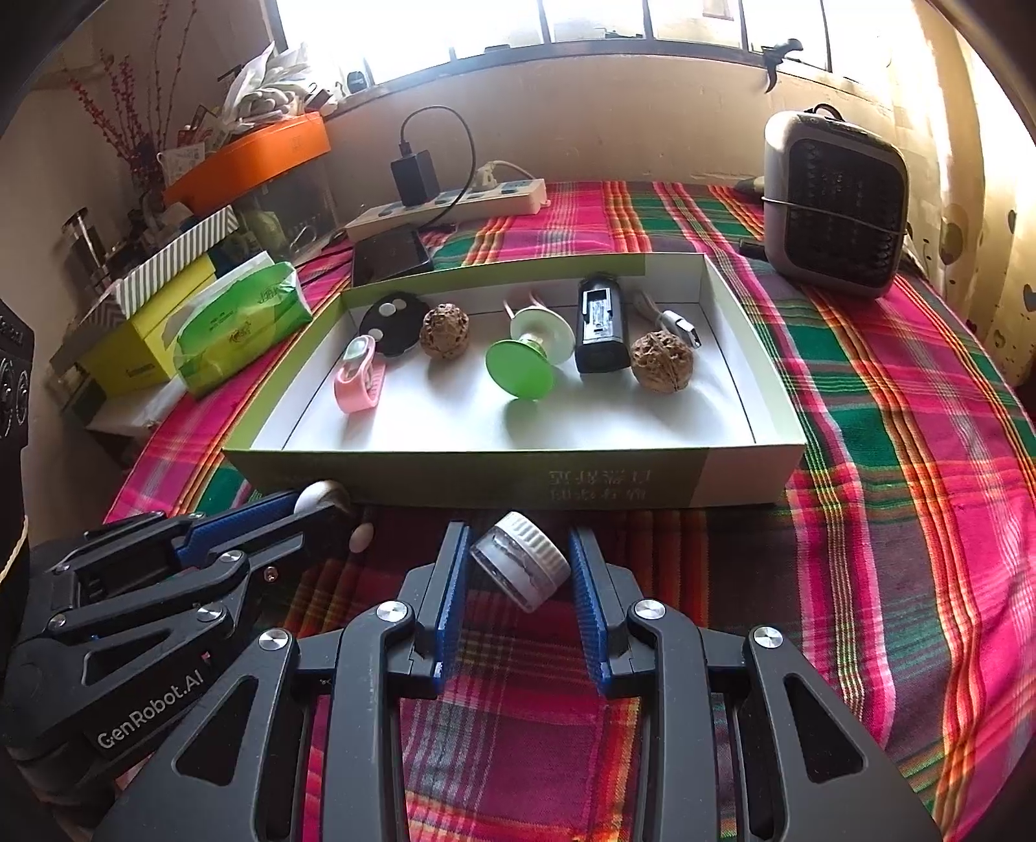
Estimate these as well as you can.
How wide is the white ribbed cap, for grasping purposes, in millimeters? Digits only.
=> 26
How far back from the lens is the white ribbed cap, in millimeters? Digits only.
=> 104
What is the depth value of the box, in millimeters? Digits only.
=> 135
